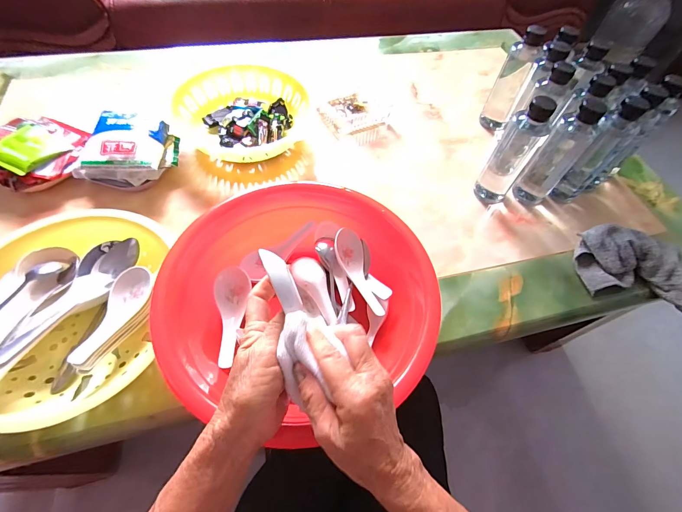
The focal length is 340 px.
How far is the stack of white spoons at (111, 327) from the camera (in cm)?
38.7
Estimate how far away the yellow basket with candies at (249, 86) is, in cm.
61.0
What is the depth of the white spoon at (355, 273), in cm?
43.8
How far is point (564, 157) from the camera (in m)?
0.497
